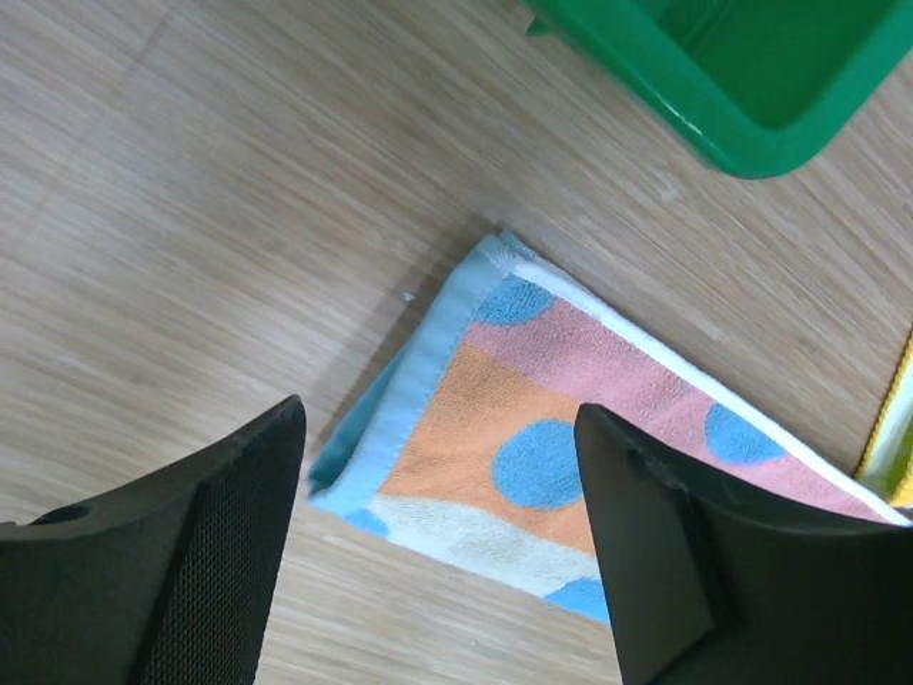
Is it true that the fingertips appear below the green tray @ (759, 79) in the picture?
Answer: Yes.
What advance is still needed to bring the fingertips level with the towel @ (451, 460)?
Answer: 0.9 in along the approach axis.
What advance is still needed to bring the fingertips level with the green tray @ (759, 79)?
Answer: 2.2 in along the approach axis.
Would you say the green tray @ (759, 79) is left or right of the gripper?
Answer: That's right.
